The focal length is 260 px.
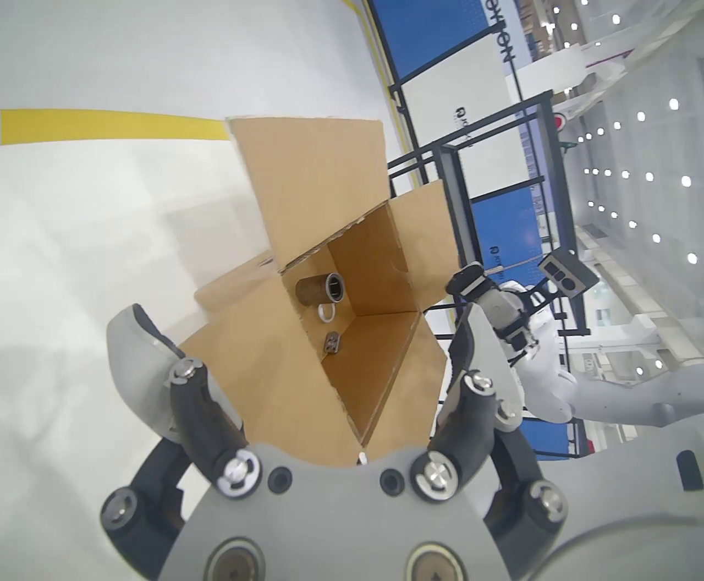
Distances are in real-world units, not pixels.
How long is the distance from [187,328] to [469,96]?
3201 millimetres

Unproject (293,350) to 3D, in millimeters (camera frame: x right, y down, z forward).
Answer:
(-39, 50, 242)

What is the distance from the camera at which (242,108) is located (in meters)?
1.244

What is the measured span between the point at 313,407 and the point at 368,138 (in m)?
0.339

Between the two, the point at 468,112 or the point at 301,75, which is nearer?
the point at 301,75

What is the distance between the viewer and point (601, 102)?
3.577 m

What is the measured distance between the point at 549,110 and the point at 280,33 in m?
1.679

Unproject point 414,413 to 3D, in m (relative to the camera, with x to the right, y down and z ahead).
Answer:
(0.119, 0.181, 0.400)

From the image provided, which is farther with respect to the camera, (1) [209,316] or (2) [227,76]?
(2) [227,76]

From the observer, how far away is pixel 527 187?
94.20 inches

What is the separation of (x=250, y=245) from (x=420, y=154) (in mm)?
799

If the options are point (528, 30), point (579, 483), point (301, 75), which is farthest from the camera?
point (528, 30)

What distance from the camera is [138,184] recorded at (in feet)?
0.964

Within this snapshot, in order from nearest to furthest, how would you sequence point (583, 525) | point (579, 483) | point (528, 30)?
point (583, 525) < point (579, 483) < point (528, 30)

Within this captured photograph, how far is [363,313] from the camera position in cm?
59.7

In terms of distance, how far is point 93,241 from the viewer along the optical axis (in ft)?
0.835

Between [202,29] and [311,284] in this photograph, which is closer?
[311,284]

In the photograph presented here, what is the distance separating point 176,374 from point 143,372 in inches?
0.46

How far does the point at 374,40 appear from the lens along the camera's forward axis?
2.676 m

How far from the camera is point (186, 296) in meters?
0.324

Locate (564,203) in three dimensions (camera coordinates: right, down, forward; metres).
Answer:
(0.711, -0.286, 0.785)

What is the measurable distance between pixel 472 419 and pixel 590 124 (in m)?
6.206

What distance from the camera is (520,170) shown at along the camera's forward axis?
2.378 meters
